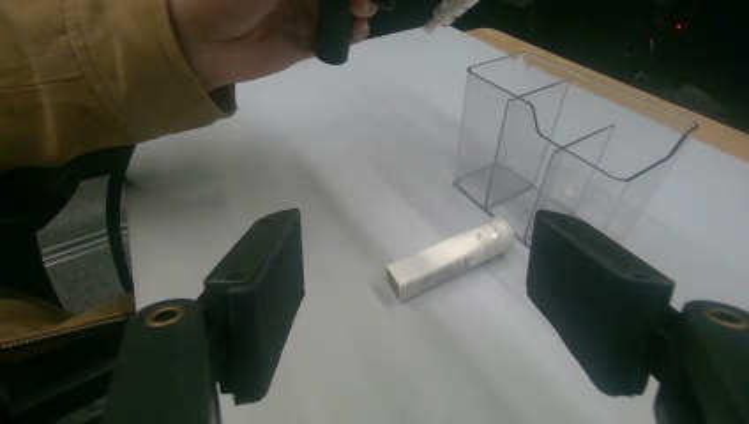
Q: How far does the camera sit from the organizer at (567, 149)?
A: The depth is 23.4 cm.
Q: 20 cm wide hole, the organizer at (567, 149) pass or not
(yes/no)
A: Yes.
Q: Give me the range from the camera to the white tube at (440, 262).
A: Roughly 24.4 cm.
